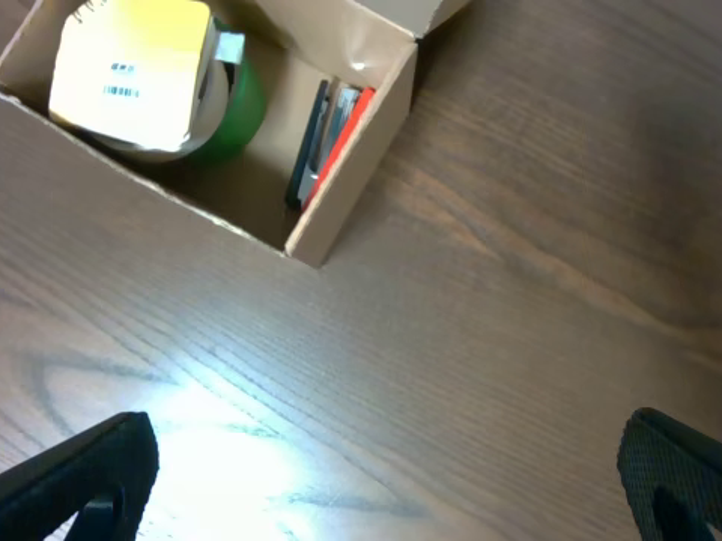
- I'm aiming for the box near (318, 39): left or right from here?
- My answer: left.
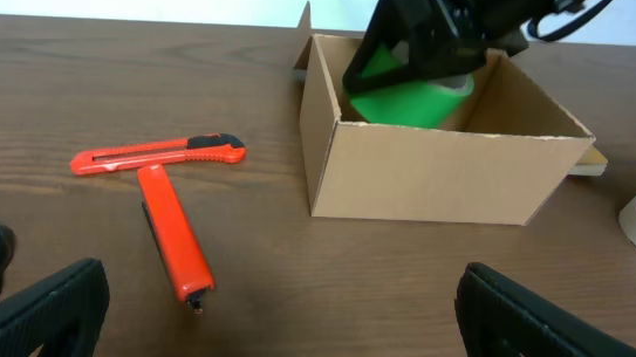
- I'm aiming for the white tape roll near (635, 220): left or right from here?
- My answer: right.
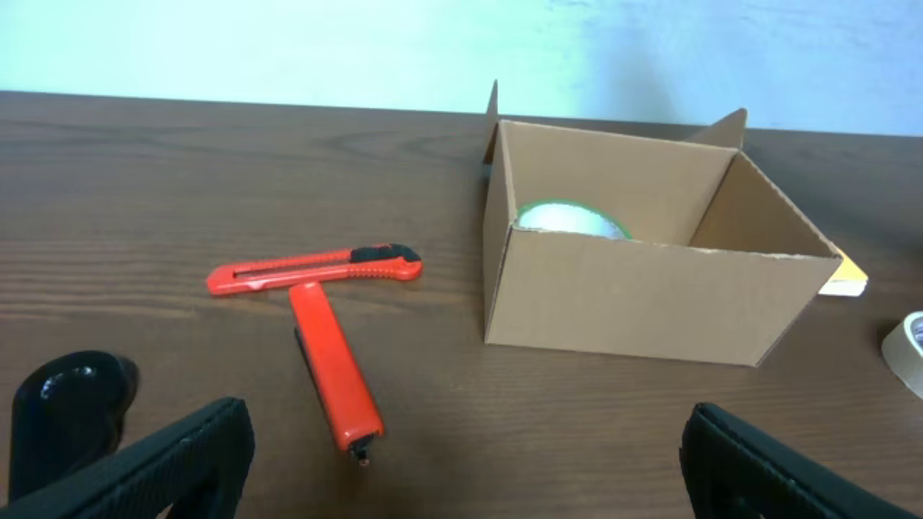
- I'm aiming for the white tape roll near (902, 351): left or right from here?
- My answer: right.
